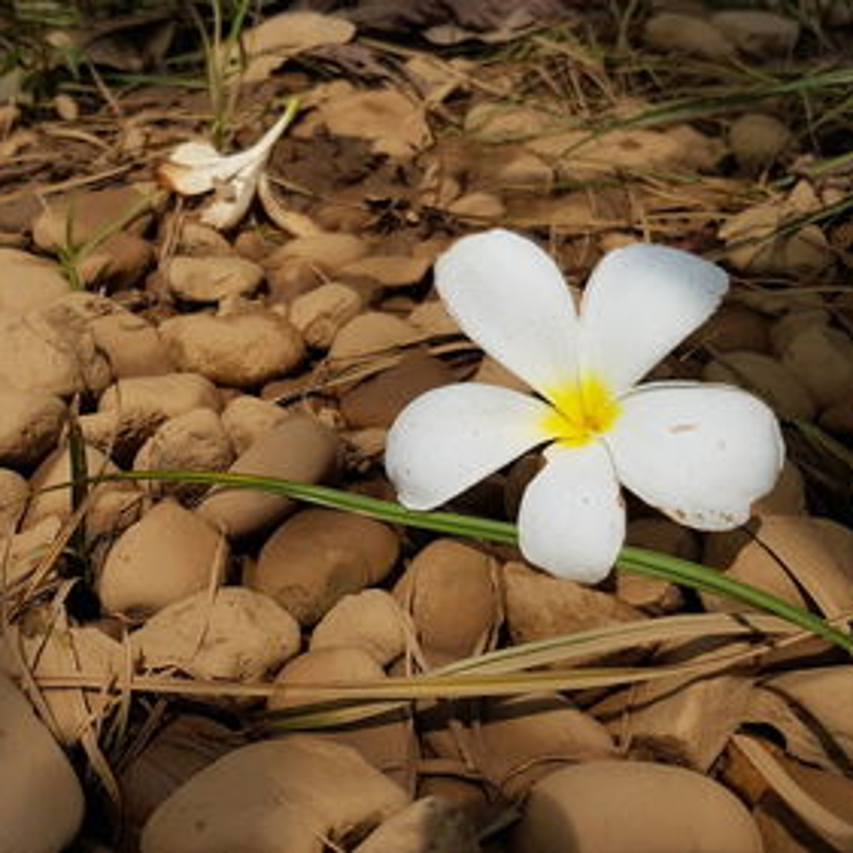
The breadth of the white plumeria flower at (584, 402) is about 0.07 meters.
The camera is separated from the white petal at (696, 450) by 0.29 meters.
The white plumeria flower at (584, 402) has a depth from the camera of 0.32 meters.
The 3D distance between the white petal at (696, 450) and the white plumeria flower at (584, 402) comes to 0.03 meters.
